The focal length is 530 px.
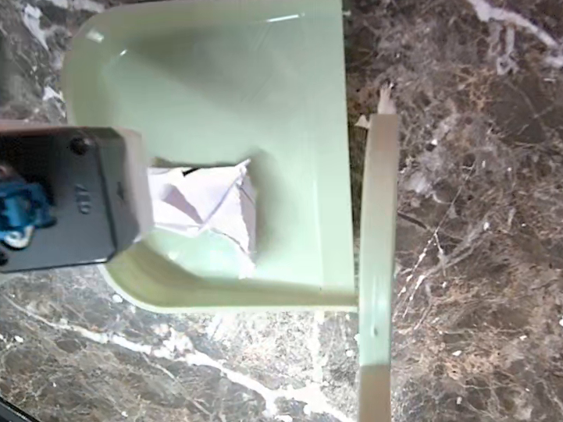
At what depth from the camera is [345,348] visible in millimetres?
296

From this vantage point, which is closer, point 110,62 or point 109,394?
point 110,62

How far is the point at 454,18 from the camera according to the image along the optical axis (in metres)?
0.266

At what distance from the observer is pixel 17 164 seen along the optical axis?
13.9 cm

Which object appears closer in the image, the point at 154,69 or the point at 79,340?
the point at 154,69

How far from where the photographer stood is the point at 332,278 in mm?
281

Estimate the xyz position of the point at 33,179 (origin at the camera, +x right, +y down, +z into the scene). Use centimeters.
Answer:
(-5.7, -0.5, 13.9)

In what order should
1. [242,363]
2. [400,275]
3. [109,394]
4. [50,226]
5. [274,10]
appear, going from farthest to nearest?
[109,394] → [242,363] → [400,275] → [274,10] → [50,226]

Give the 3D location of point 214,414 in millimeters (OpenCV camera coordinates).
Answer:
(-39, 119, 322)

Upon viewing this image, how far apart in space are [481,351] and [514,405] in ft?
0.119

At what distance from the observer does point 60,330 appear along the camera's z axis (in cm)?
34.2

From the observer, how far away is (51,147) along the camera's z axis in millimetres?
138

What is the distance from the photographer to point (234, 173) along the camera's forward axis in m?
0.264

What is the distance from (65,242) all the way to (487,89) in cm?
21.1

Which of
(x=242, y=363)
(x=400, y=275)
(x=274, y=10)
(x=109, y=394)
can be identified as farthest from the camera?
(x=109, y=394)

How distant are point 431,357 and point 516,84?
0.144m

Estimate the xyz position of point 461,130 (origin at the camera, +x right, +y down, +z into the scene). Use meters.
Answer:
(0.095, -0.038, 0.269)

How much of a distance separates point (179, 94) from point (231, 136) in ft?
0.095

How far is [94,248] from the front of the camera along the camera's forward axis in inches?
5.50

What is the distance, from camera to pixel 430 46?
0.886 feet

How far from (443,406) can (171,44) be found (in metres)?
0.226

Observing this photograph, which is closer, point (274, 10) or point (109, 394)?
point (274, 10)

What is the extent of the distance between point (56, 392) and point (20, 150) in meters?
0.255
